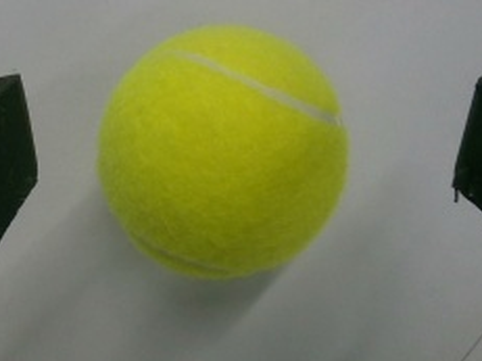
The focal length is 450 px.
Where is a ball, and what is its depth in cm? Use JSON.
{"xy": [224, 151], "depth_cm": 9.2}
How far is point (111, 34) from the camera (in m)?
0.160
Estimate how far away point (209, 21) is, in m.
0.166
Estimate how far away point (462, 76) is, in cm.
17.4
